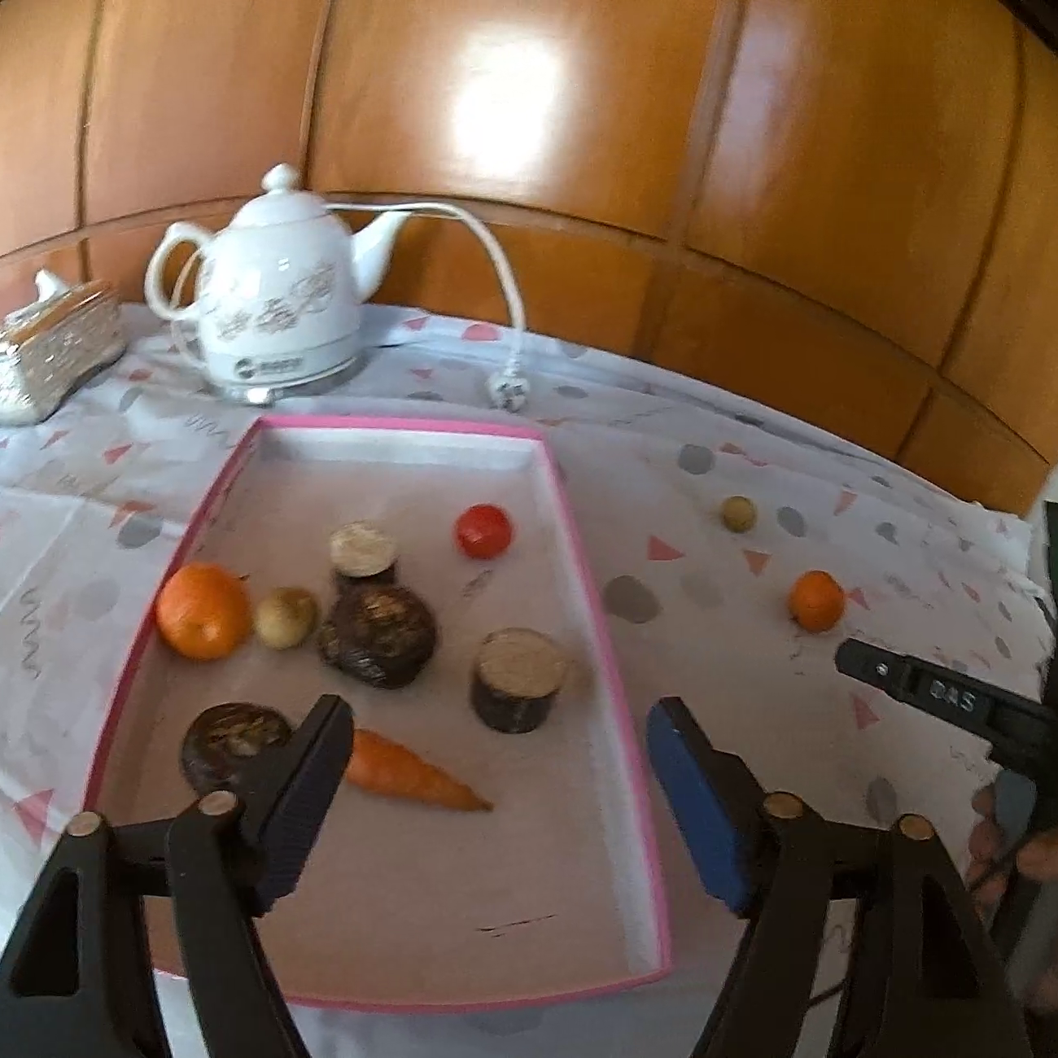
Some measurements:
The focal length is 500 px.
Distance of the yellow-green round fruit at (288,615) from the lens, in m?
0.189 m
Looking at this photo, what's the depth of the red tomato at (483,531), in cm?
24.6 cm
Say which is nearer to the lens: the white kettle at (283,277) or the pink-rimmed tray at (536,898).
the pink-rimmed tray
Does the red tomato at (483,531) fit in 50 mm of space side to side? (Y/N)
Y
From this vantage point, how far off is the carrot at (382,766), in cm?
15.5 cm
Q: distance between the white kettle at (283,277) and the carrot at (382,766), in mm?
341 mm
